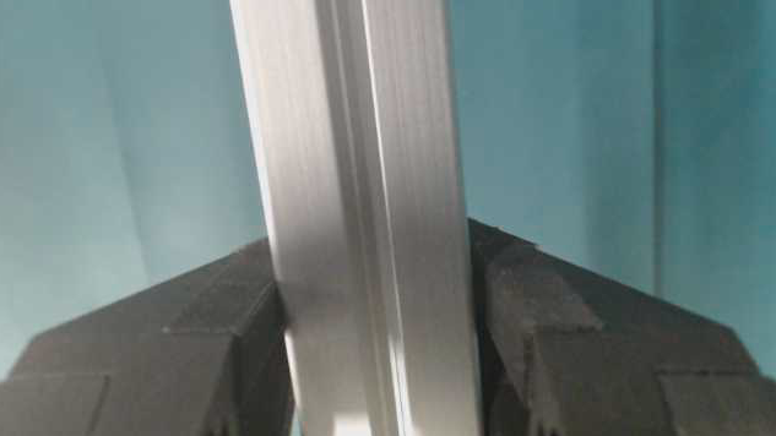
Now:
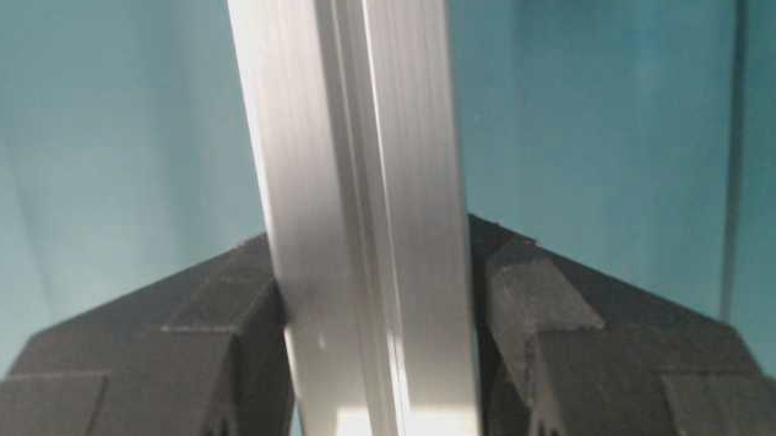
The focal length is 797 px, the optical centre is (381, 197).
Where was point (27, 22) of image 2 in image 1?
[137, 26]
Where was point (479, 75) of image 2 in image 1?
[458, 63]
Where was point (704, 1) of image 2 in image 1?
[616, 7]
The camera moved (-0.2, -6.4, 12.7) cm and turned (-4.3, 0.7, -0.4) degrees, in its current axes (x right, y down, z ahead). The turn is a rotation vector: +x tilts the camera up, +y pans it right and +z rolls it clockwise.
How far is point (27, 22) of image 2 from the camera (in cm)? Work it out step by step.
In image 1: (137, 26)
Lens distortion: small
Corrected for the turn = (137, 26) rotated by (4.3, -0.7, 0.4) degrees = (123, -40)
Shift in x = 123 - 27 = 96 px
Pixels from centre = 123 - 381 = -258 px
Depth = (focal length * move right - pixels from centre * move ahead) / shift = (797 * (-0.2) - (-258) * 12.7) / 96 = (-159.4 - (-3276.6)) / 96 = 3117.2 / 96 = 32.5 cm
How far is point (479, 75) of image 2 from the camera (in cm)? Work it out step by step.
In image 1: (458, 63)
Lens distortion: small
Corrected for the turn = (458, 63) rotated by (4.3, -0.7, 0.4) degrees = (450, 1)
Shift in y = 1 - 75 = -74 px
Pixels from centre = 1 - 197 = -196 px
Depth = (focal length * move down - pixels from centre * move ahead) / shift = (797 * (-6.4) - (-196) * 12.7) / (-74) = (-5100.8 - (-2489.2)) / (-74) = -2611.6 / (-74) = 35.3 cm
